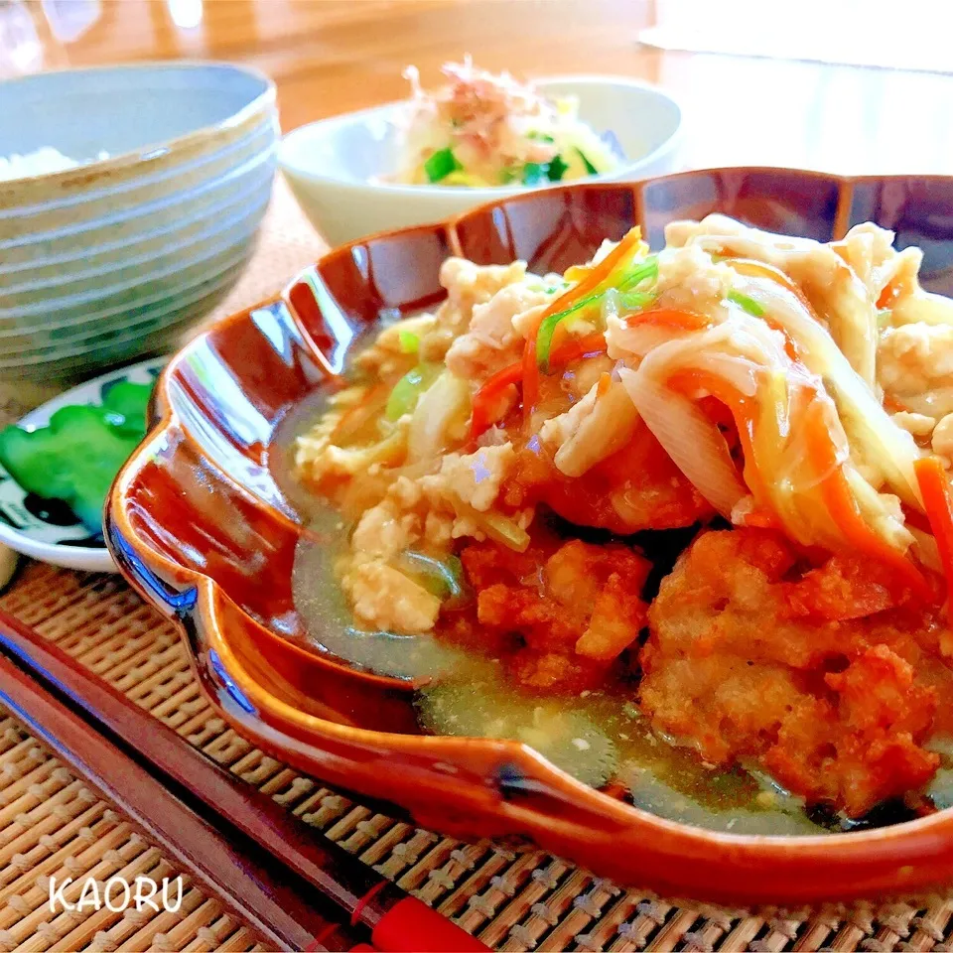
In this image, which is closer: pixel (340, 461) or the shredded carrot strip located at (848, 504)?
shredded carrot strip located at (848, 504)
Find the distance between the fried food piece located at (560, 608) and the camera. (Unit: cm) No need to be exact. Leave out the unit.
26
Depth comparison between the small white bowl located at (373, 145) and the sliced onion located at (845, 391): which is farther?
small white bowl
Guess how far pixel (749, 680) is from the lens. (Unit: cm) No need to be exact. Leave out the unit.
24
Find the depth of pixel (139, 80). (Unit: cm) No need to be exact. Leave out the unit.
44
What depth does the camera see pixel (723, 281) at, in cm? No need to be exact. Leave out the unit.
25
